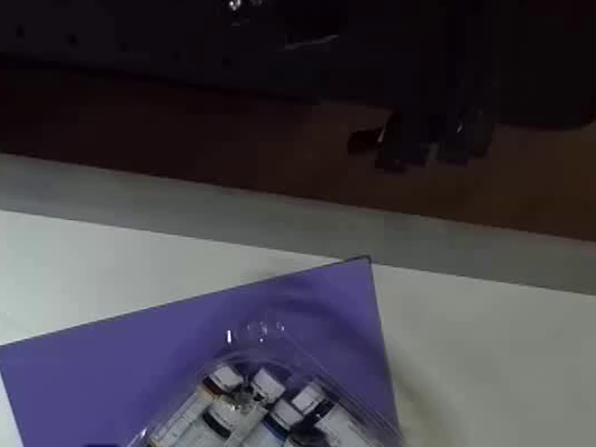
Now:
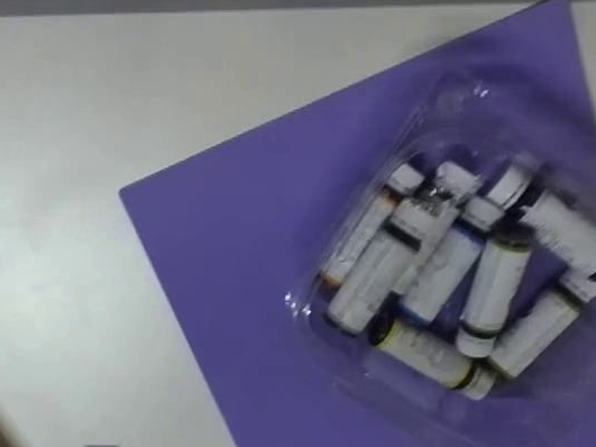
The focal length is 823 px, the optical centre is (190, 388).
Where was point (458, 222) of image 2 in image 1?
[266, 419]
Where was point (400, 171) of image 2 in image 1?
[222, 371]
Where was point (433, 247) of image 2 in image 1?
[244, 436]
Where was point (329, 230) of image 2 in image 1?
[163, 406]
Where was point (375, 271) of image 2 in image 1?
out of view
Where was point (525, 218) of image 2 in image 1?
[319, 424]
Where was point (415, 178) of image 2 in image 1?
[234, 378]
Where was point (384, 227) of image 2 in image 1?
[203, 414]
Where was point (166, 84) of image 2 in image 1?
[44, 272]
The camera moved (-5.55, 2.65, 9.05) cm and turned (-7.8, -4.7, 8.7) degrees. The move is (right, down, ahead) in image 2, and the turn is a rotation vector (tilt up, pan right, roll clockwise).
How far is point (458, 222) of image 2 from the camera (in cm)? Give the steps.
In image 1: (266, 419)
Lens distortion: small
With the camera's turn undone = (266, 419) rotated by (7.8, 4.7, -8.7) degrees = (330, 289)
Parallax in x = 330 − 458 = -128 px
Pixels from centre = 330 − 190 = 140 px
Depth = (focal length × move right − pixels from centre × move ahead) ÷ parallax = (823 × (-5.55) − 140 × 9.05) ÷ (-128) = (-4567.65 − 1267) ÷ (-128) = -5834.65 ÷ (-128) = 45.6 cm
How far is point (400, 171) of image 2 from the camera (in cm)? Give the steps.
In image 1: (222, 371)
Lens distortion: small
With the camera's turn undone = (222, 371) rotated by (7.8, 4.7, -8.7) degrees = (279, 248)
Parallax in x = 279 − 400 = -121 px
Pixels from centre = 279 − 190 = 89 px
Depth = (focal length × move right − pixels from centre × move ahead) ÷ parallax = (823 × (-5.55) − 89 × 9.05) ÷ (-121) = (-4567.65 − 805.45) ÷ (-121) = -5373.1 ÷ (-121) = 44.4 cm
